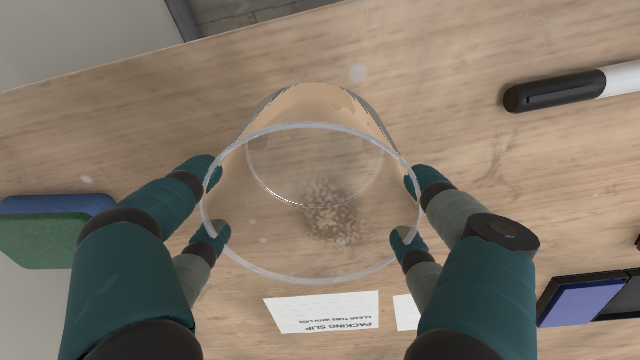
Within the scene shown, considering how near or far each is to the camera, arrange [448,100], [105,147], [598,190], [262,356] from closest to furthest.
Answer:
[448,100], [105,147], [598,190], [262,356]

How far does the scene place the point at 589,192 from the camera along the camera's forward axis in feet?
0.686

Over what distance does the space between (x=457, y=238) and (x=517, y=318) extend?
0.034m

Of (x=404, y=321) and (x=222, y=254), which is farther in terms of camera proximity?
(x=404, y=321)

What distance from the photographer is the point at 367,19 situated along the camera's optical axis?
0.447 ft

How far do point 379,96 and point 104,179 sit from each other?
0.230 meters

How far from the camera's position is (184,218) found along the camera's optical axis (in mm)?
87

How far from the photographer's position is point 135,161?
7.56 inches

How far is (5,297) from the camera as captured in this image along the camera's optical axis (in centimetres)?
29.7

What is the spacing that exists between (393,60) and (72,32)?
58.9 cm

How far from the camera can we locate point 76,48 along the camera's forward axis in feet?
1.413

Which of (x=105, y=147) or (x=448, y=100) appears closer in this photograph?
(x=448, y=100)

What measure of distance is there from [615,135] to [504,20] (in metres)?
0.133

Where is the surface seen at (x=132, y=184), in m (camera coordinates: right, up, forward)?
(-0.159, -0.004, 0.205)

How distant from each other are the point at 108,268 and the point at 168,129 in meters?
0.153

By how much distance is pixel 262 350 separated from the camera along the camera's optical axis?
0.415 m

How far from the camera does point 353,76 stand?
0.505 feet

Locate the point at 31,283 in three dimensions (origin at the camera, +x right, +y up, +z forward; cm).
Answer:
(-38.3, -13.7, 32.2)

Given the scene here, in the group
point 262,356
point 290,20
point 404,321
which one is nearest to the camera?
point 290,20

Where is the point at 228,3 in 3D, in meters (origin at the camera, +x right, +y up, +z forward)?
(-0.294, 0.567, 0.780)

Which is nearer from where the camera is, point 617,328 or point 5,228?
point 5,228

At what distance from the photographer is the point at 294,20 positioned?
0.137 metres

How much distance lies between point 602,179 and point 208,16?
1.006m
